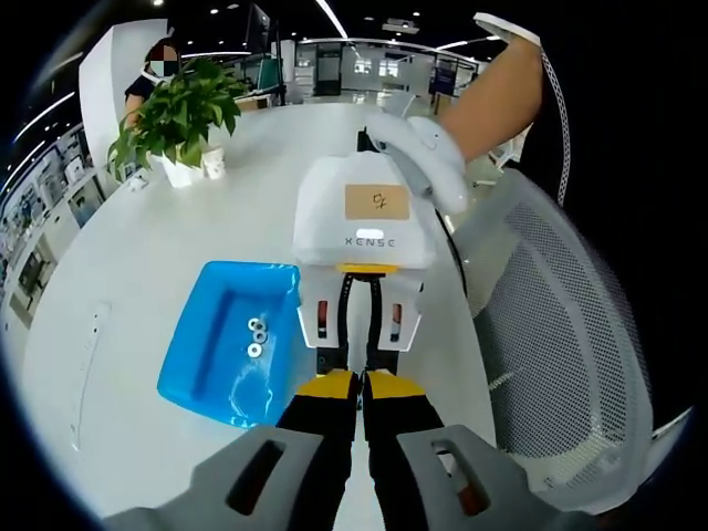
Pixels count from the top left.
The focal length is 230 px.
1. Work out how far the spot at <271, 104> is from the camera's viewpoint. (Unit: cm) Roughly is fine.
about 230 cm
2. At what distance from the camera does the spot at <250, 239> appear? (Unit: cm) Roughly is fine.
about 34 cm
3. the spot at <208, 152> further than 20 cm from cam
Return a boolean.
true
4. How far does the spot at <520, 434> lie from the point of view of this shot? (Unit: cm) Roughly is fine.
about 16 cm
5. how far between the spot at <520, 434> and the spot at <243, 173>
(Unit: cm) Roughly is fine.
about 72 cm
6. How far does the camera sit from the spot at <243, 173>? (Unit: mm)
about 509 mm
